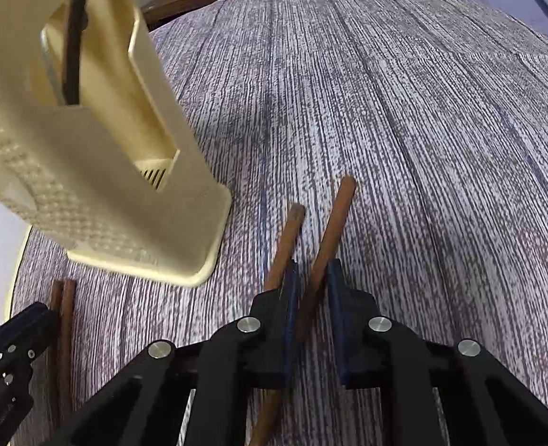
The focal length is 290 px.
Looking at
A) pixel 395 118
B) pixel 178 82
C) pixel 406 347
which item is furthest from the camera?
pixel 178 82

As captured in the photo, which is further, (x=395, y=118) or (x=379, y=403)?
(x=395, y=118)

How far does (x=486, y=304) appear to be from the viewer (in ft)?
0.331

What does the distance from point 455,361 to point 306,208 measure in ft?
0.351

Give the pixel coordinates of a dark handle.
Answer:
(74,46)

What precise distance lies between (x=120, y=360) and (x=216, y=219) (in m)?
0.099

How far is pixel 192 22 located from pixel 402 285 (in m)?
0.450

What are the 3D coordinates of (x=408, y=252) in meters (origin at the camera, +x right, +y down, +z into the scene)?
(0.062, 0.015, 0.125)

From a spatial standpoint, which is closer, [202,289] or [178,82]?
[202,289]

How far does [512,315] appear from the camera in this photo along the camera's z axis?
0.307 feet

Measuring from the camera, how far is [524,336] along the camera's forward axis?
3.41 inches

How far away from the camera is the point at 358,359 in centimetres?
6.8

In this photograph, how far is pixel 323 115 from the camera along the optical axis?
183 mm

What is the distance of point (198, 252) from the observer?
14.0 cm

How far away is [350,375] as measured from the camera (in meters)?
0.064

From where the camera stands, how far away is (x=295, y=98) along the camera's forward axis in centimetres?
20.1

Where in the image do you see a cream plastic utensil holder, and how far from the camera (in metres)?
(74, 148), 0.067 metres

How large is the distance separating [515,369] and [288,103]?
21.5 centimetres

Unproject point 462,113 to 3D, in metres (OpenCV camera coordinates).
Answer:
(0.125, -0.071, 0.156)
